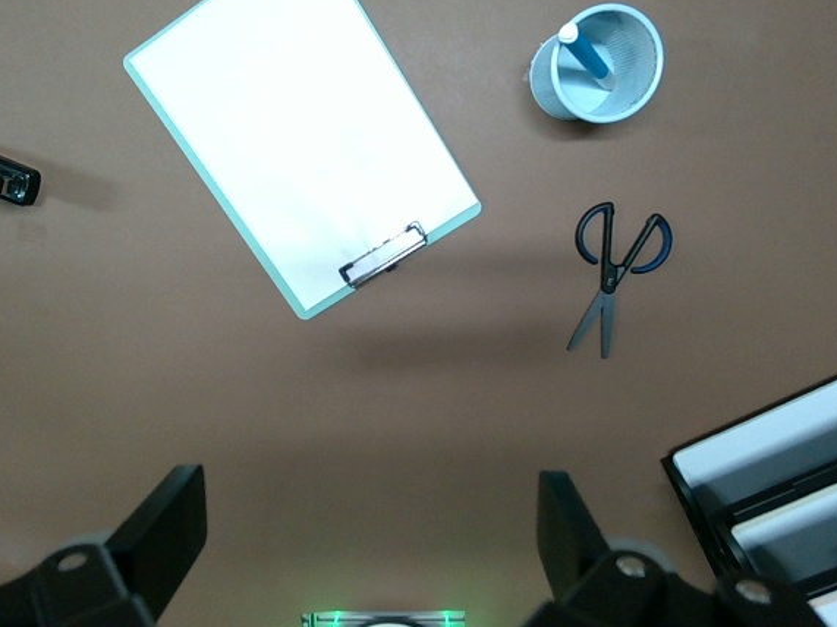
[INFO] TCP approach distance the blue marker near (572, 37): 289 mm
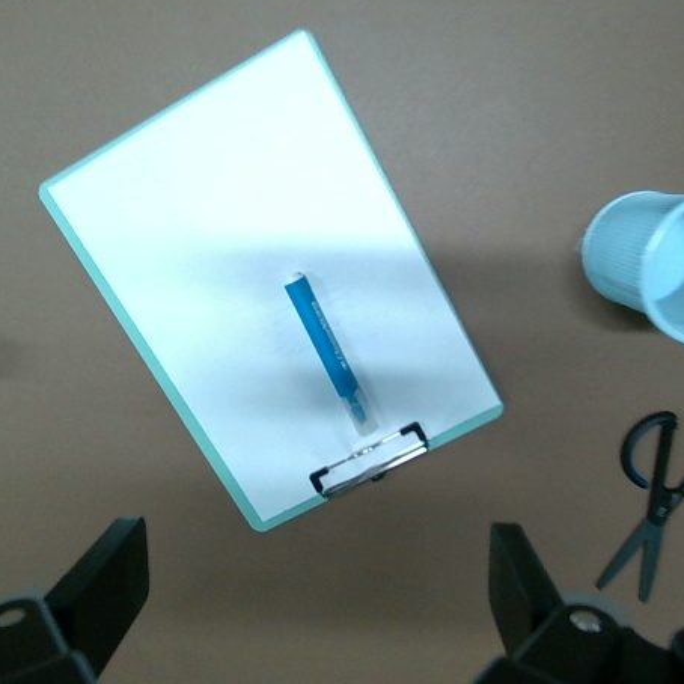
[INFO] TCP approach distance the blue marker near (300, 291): 256 mm
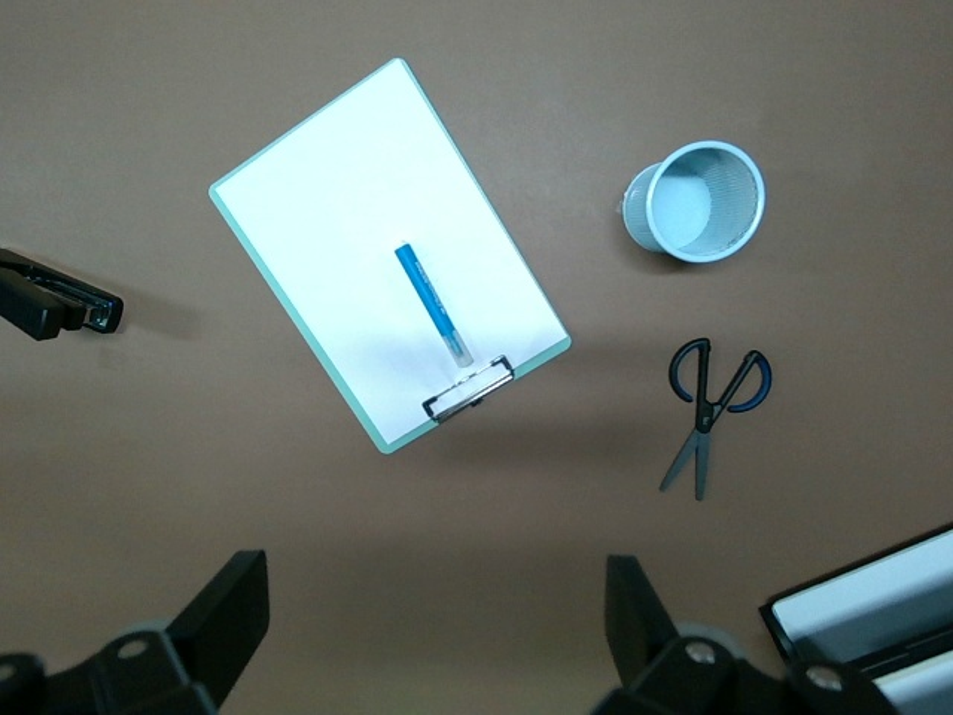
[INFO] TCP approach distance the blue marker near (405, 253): 385 mm
